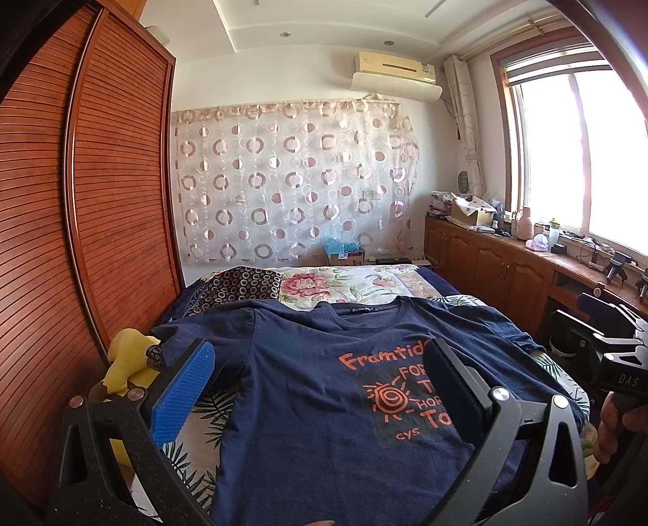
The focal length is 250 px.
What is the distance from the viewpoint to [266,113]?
172.7 cm

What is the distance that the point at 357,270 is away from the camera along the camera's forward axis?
1.474m

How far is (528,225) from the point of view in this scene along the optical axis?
3.826ft

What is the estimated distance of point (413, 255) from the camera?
2.208 metres

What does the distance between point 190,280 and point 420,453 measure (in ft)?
7.611

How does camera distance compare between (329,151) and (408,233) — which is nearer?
(329,151)

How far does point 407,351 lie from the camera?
378mm

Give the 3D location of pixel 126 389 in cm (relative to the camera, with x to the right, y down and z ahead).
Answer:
(-38.7, 24.1, 35.4)

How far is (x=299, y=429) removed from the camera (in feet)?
0.811

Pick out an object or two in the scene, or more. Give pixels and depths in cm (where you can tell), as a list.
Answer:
- bed [364, 284]: 127.5 cm
- low wooden cabinet [506, 263]: 119.7 cm
- dark patterned pillow [239, 284]: 48.7 cm
- navy T-shirt [308, 388]: 30.2 cm
- wooden louvred wardrobe [101, 202]
- yellow cloth [125, 363]: 38.7 cm

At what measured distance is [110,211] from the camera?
61.3cm

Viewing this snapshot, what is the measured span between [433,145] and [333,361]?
2281 millimetres

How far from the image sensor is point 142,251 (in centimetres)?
85.2

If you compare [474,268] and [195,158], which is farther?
[195,158]

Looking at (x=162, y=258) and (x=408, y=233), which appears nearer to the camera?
(x=162, y=258)

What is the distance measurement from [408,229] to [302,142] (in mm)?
1191

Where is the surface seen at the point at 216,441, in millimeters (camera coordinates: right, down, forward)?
(-117, 198, 225)
